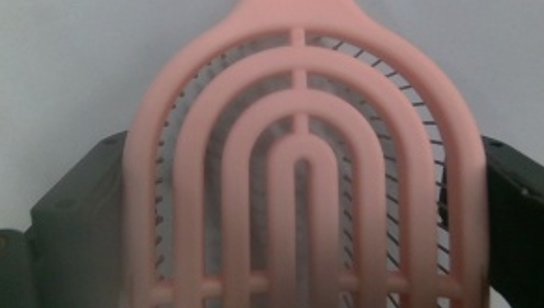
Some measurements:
Depth estimate for the surface at (311,267), please. (in inches) No need to be exact. Reply in plain English.

It's about 3 in away.

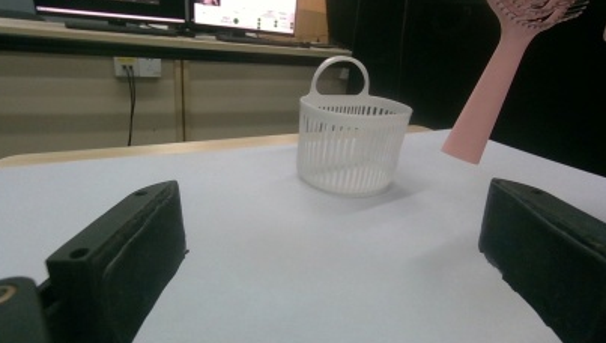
Depth estimate for the surface at (30,33), please. (in inches) No need to be exact. Reply in plain English.

It's about 33 in away.

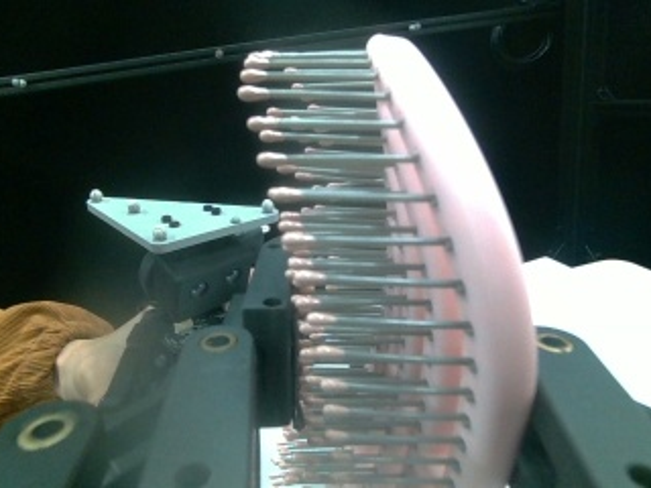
Depth estimate for the surface at (200,137), please. (in inches) No need to be exact. Reply in plain English.

It's about 46 in away.

